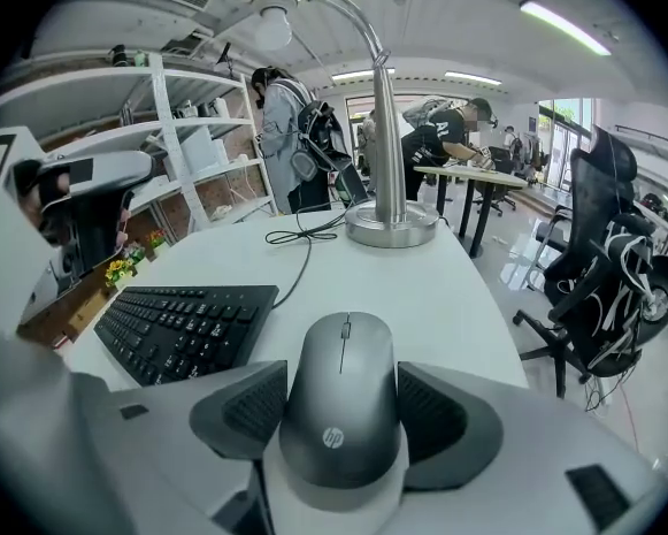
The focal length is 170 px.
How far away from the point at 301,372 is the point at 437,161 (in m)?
1.737

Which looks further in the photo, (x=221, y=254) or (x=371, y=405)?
(x=221, y=254)

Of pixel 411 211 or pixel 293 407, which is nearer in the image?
pixel 293 407

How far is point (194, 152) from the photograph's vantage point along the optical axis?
88.2cm

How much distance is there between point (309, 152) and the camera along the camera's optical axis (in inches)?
34.12

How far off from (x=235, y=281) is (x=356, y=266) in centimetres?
18.0

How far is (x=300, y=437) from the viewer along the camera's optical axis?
60 millimetres

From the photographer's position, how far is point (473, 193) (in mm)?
1443

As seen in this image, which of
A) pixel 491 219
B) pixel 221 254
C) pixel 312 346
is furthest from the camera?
pixel 491 219

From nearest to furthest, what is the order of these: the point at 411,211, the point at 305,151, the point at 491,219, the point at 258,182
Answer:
the point at 411,211 < the point at 305,151 < the point at 491,219 < the point at 258,182

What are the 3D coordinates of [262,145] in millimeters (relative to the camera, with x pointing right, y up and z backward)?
(-398, 681, -835)

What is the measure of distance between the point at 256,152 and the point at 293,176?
2.258m

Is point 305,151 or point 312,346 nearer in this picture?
point 312,346

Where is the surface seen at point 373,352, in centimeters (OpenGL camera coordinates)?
(2.2, -4.9, -9.2)

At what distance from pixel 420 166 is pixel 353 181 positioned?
2.533ft

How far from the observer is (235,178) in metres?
2.091

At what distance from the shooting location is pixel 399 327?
0.455 ft

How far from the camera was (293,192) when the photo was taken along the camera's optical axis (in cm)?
99.2

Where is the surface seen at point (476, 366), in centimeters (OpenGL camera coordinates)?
(10.5, -7.2, -9.4)

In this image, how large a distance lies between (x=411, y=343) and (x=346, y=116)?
19.522 feet

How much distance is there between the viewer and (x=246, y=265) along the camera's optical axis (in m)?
0.272

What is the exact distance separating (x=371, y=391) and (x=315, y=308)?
0.349ft

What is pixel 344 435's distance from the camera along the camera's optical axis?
0.058m
